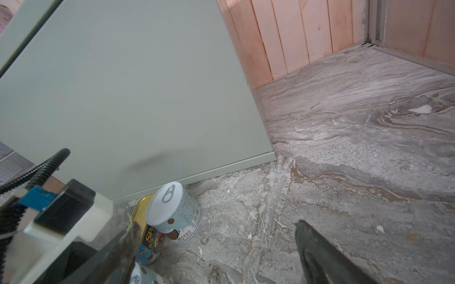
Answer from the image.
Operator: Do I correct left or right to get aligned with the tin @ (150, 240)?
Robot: left
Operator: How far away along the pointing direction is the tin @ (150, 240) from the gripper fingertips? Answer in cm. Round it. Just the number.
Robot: 10
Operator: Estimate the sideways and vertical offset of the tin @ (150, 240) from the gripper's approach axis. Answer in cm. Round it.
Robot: left: 11, down: 17
